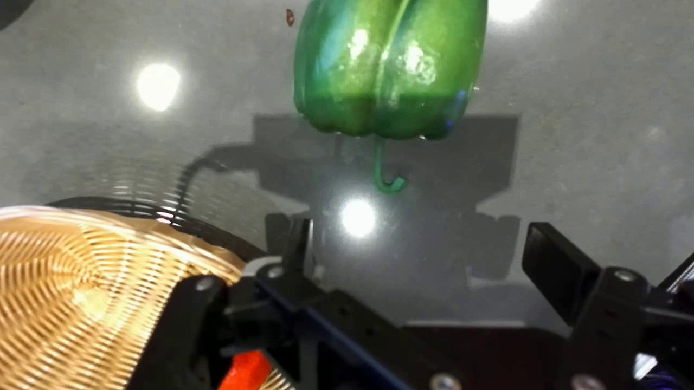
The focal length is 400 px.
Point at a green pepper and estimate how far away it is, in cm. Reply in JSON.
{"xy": [389, 56], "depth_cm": 15.0}
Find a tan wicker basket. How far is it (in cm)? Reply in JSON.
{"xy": [95, 264], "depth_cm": 25.5}
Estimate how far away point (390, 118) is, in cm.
15.8
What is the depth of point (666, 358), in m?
0.115
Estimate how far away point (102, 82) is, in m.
0.224
